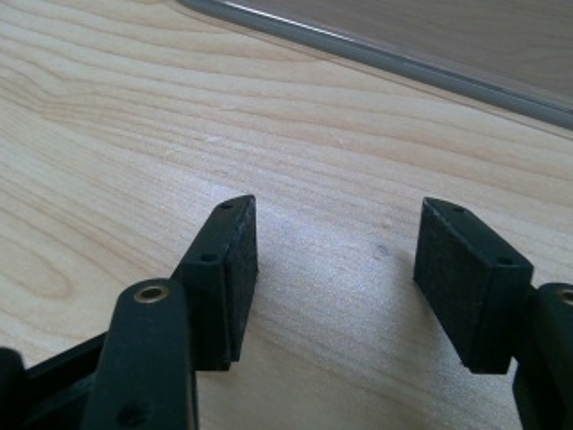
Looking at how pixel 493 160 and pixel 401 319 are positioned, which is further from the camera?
pixel 493 160

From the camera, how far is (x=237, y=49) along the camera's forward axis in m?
0.156

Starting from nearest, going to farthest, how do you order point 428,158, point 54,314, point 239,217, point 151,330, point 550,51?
1. point 151,330
2. point 239,217
3. point 54,314
4. point 428,158
5. point 550,51

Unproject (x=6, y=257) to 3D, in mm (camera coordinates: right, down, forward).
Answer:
(-80, 12, 114)

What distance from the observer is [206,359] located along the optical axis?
70mm

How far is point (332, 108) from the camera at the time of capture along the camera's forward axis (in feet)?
0.454

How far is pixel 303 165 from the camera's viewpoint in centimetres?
12.6

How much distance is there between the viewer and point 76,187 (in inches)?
4.95

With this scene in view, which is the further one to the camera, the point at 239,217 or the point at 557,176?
the point at 557,176

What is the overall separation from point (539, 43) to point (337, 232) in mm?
118

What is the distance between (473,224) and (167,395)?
2.54 inches

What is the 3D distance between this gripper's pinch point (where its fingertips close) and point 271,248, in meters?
0.019

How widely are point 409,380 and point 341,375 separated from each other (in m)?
0.017

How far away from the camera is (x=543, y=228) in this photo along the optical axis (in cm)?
11.2

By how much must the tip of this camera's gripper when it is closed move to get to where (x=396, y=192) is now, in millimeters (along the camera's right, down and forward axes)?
(20, -13, 8)

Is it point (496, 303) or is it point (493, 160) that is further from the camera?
point (493, 160)

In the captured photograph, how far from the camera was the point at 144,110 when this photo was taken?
5.56 inches

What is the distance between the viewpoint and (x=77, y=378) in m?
0.063

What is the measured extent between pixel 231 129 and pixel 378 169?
5.2 centimetres

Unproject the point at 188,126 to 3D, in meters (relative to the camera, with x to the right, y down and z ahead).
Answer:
(-0.034, -0.031, 0.137)

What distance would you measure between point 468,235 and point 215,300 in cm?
4.9

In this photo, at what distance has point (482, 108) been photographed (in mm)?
136

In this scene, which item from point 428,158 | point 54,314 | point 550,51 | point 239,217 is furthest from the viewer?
point 550,51

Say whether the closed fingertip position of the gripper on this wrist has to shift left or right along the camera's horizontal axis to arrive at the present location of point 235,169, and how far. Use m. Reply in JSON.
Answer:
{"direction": "left", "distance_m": 0.031}

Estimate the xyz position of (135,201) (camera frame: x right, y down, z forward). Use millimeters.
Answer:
(-46, -4, 122)

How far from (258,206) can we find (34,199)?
7.0cm

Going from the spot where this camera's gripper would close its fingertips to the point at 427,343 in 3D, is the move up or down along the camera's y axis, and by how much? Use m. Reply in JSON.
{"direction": "down", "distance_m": 0.026}
